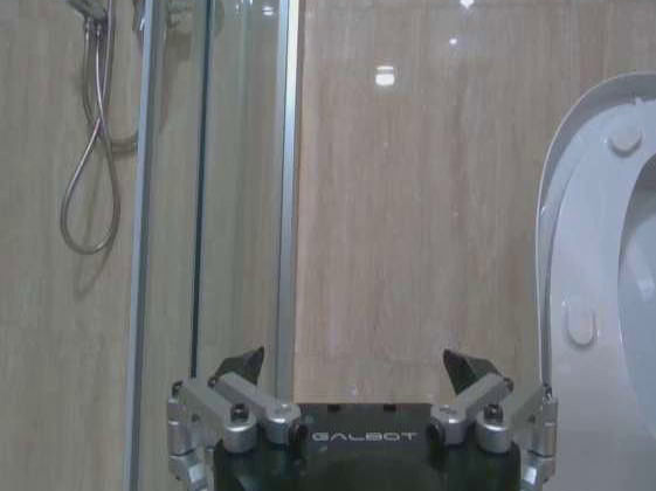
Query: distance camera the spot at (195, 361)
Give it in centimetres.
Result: Roughly 42.8 centimetres.
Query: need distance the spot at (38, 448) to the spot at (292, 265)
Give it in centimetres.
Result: Roughly 64.6 centimetres.
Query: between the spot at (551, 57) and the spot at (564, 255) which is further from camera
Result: The spot at (551, 57).
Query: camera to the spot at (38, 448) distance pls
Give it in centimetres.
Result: Roughly 86.1 centimetres.
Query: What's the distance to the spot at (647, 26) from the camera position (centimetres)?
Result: Roughly 75.8 centimetres.
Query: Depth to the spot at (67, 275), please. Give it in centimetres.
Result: Roughly 89.3 centimetres.
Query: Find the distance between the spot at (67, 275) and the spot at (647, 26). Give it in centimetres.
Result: Roughly 132.9 centimetres.
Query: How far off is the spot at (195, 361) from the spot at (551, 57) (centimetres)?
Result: Roughly 82.1 centimetres.
